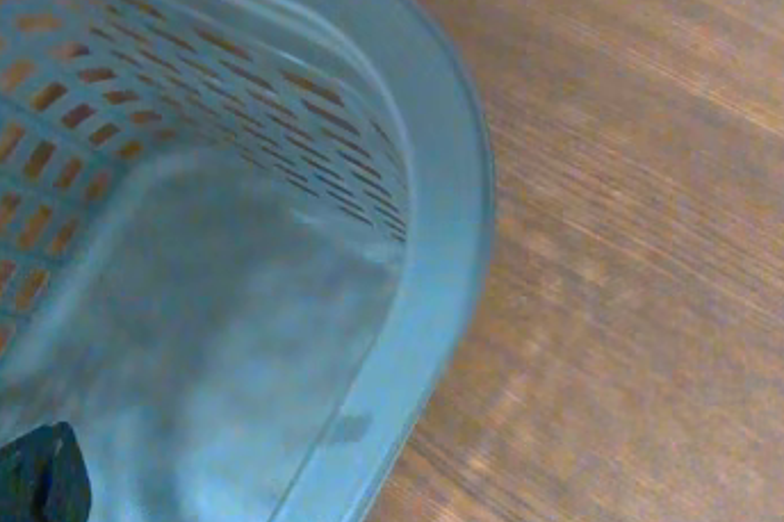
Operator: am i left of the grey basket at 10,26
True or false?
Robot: false
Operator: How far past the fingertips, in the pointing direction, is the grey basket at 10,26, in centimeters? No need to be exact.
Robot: The grey basket at 10,26 is 27 cm ahead.
